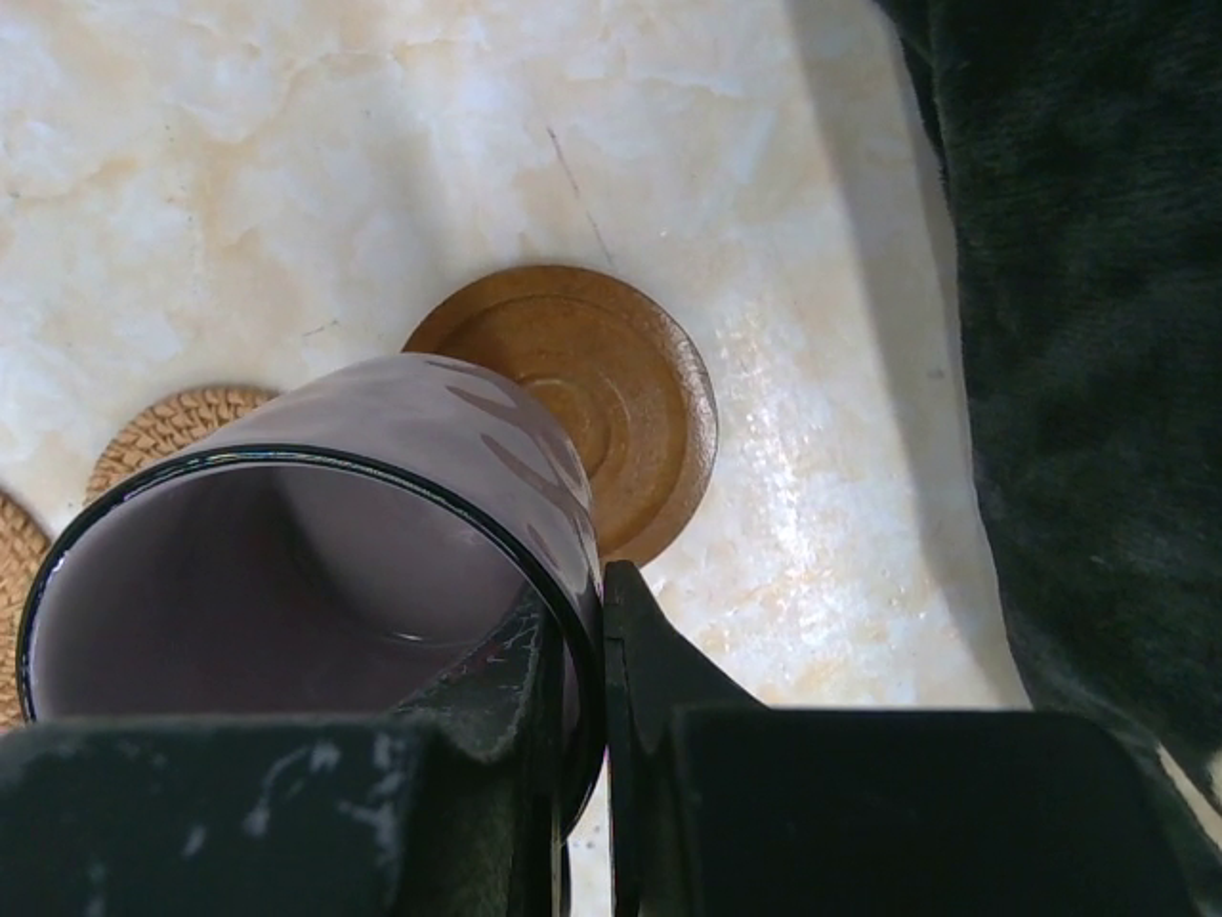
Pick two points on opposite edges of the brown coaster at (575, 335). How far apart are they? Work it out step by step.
Physical span ≈ 10.1 cm
Edge pixels: (485, 278), (697, 502)
Span in pixels = √((697 − 485)² + (502 − 278)²) = 308 px
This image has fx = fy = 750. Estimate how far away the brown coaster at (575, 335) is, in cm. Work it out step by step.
Depth = focal length × physical span / span in pixels = 750 × 10.1 / 308 = 24.6 cm
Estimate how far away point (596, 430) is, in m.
0.25
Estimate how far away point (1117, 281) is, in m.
0.16
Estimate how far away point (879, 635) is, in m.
0.28
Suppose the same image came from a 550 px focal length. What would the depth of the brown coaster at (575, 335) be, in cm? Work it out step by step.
Depth = focal length × physical span / span in pixels = 550 × 10.1 / 308 = 18.0 cm
